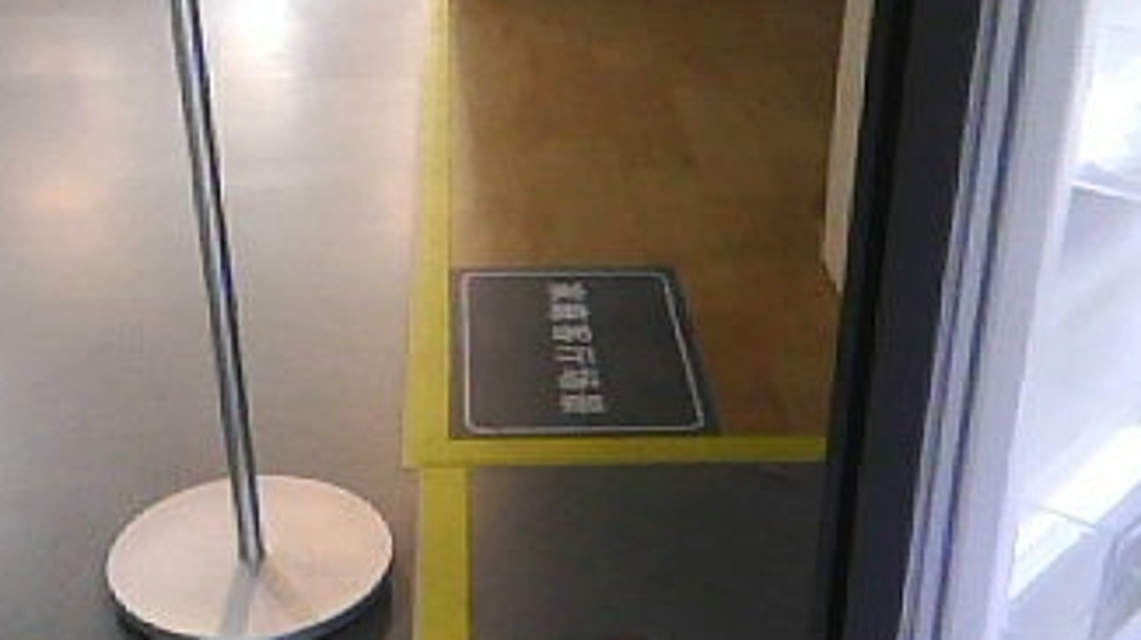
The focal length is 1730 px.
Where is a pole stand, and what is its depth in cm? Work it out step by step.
Location: (183, 582)
Edge pixels: (110, 564), (390, 564)
Span in pixels = 390 - 110 = 280 px
Actual span ≈ 26.8 cm
Distance = focal length × actual span / span in pixels = 1730 × 26.8 / 280 = 165.6 cm
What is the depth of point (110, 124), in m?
2.87
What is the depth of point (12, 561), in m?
1.73
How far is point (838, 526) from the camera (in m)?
0.97
